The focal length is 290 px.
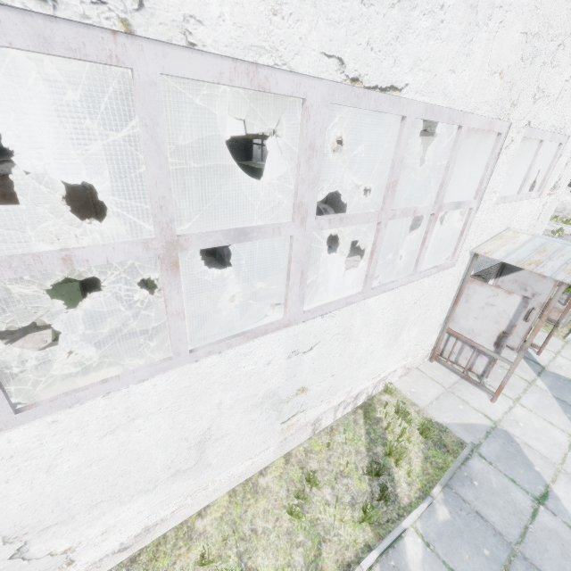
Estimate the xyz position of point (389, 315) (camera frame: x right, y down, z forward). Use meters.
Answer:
(1.78, 0.51, 4.90)

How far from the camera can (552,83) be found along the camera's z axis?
4.74 m

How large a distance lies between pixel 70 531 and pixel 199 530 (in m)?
1.64

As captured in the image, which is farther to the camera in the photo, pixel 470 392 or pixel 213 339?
pixel 470 392

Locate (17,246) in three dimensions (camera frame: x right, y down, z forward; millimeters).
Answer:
(-6302, -912, 6711)

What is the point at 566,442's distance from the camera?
17.9 ft

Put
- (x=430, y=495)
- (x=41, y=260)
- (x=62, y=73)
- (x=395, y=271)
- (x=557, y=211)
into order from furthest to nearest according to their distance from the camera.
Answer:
(x=557, y=211) → (x=62, y=73) → (x=395, y=271) → (x=430, y=495) → (x=41, y=260)

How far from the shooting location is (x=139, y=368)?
2592 millimetres

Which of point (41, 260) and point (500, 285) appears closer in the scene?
point (41, 260)

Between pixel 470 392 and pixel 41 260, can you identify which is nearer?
pixel 41 260

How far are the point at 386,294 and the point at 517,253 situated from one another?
122 inches

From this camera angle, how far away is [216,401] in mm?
3268

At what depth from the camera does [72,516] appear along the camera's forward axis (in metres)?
2.77

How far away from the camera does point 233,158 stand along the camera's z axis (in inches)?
808

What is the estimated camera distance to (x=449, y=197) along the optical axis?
30.5 m

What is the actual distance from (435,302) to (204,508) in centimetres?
542

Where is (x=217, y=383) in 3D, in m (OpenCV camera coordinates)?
(-0.75, 1.08, 3.15)

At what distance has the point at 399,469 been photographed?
15.6 ft

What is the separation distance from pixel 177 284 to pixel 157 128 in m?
1.15

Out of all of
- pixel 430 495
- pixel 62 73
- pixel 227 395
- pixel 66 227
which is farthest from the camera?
pixel 62 73

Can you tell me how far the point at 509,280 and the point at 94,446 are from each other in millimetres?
9345

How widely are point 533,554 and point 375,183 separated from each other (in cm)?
3090

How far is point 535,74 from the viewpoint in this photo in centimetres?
430
